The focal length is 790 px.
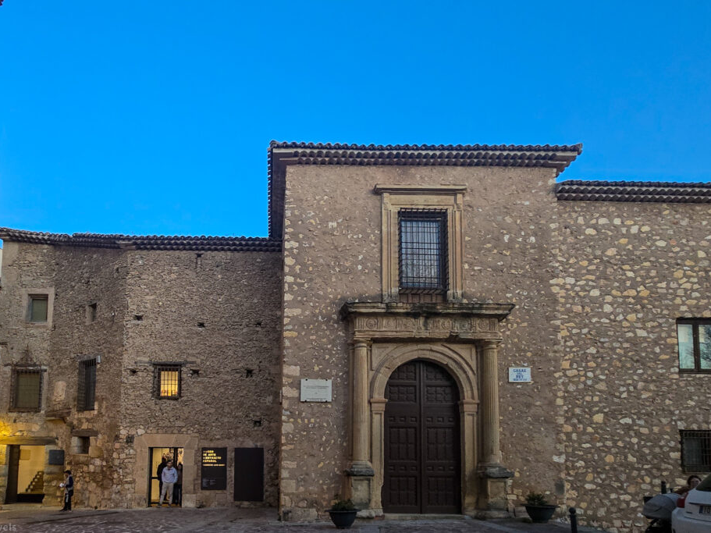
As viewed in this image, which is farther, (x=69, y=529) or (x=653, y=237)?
(x=653, y=237)

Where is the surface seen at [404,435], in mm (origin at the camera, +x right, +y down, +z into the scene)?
(1029, 3547, 16574)

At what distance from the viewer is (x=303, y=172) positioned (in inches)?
687

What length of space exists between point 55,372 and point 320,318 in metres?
9.99

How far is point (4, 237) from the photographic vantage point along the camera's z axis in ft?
75.9

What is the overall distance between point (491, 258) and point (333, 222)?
11.6ft

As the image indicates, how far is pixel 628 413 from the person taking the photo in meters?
17.1

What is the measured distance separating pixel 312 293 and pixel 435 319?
2680 millimetres

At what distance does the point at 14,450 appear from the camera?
23536 millimetres

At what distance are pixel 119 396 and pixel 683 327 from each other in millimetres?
14176

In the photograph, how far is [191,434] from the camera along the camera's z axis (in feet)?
68.7

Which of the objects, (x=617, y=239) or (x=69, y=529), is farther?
(x=617, y=239)

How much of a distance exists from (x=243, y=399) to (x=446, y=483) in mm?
6873

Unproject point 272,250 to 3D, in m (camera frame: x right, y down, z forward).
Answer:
(-2.30, -0.43, 21.93)

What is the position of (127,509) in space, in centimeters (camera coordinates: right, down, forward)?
(-585, 623, 2024)

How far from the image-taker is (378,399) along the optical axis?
1633 centimetres

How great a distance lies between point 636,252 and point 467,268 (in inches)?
155

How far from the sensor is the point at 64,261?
2315 centimetres

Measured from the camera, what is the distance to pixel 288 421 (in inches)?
643

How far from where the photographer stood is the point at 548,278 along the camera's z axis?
17.4m

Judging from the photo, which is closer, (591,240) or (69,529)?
(69,529)
